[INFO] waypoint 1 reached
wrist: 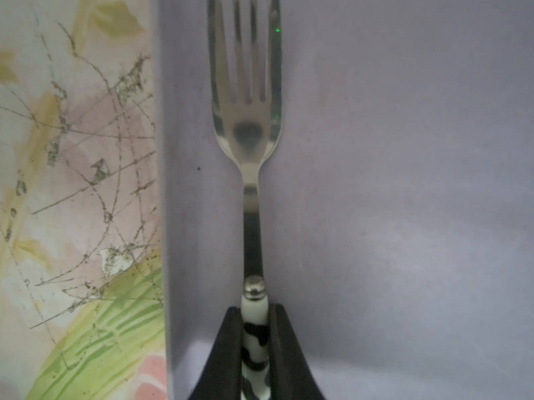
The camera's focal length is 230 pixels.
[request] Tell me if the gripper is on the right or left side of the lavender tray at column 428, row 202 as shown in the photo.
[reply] left
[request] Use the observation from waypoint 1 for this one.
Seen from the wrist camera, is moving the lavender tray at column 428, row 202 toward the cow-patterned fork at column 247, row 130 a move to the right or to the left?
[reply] left
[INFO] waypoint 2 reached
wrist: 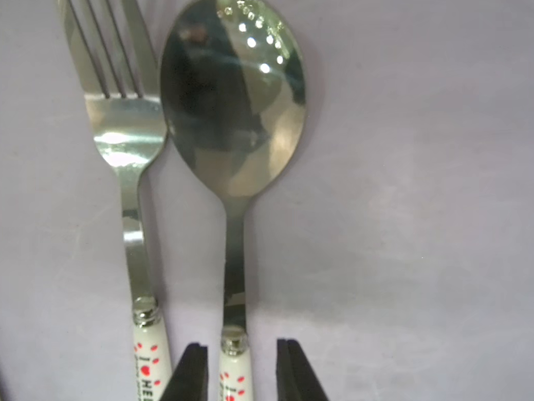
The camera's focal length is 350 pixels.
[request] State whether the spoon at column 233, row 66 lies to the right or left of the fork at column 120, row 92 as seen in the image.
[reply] right
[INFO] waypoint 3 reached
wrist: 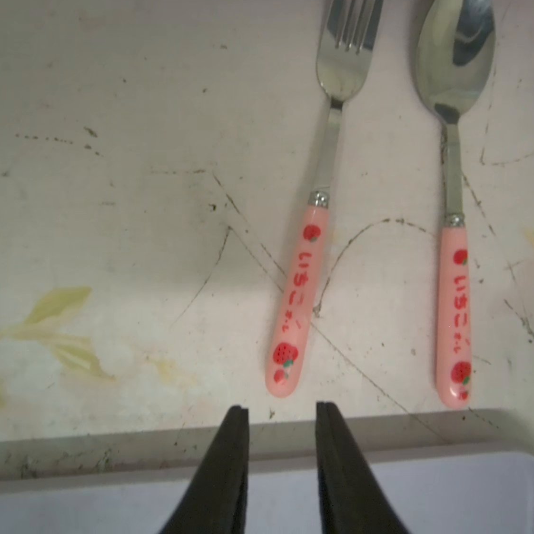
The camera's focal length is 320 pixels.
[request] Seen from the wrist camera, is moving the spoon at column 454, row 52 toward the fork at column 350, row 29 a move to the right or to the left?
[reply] left
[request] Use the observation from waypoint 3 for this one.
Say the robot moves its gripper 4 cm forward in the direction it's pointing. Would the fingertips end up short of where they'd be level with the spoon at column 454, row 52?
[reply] yep
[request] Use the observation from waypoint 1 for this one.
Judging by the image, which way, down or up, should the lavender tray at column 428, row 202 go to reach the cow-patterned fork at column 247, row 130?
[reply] up
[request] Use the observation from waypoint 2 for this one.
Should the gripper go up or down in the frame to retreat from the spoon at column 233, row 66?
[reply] down
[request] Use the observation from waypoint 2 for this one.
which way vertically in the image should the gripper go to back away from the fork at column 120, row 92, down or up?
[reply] down
